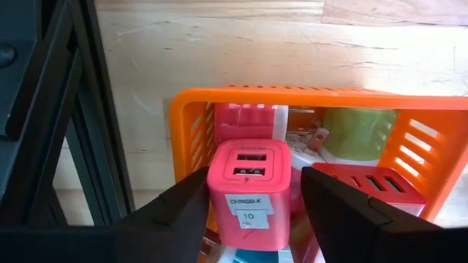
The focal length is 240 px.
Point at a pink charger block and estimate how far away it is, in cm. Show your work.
Location: (249, 172)
Edge pixels: (210, 194), (289, 194)
Span in the image = 289 - 210 = 79 px
Actual span ~ 2.9 cm
Depth = focal length * actual span / span in the image = 240 * 2.9 / 79 = 8.8 cm
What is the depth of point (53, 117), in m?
0.090
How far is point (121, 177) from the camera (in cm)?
14.9
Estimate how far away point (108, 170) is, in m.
0.135
